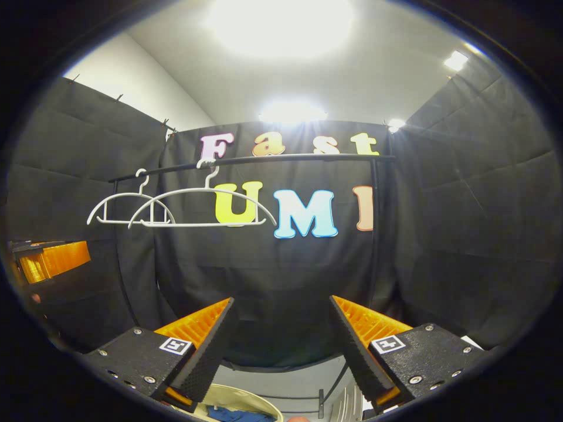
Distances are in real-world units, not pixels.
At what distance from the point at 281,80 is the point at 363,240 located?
2501mm

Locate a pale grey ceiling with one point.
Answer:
[376,75]

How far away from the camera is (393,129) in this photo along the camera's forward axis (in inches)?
46.61

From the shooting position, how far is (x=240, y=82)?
2.037m

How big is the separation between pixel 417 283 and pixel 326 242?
569 mm

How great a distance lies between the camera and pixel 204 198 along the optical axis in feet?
3.794

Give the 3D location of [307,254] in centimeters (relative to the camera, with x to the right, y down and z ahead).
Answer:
(14.2, 26.5, 99.2)

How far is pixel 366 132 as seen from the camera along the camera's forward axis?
1.195 metres

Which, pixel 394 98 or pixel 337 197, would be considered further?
pixel 394 98

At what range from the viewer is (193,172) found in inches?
47.74

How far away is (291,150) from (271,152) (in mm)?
133

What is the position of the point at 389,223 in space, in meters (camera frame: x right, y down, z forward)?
(0.648, 0.083, 1.004)

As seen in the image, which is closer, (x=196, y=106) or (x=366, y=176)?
(x=366, y=176)

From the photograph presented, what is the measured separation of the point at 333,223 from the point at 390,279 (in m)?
0.538

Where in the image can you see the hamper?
[247, 398]

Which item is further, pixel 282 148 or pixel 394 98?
pixel 394 98

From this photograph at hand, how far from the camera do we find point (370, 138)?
3.838ft

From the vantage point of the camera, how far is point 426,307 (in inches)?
22.88

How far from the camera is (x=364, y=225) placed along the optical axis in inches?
39.02
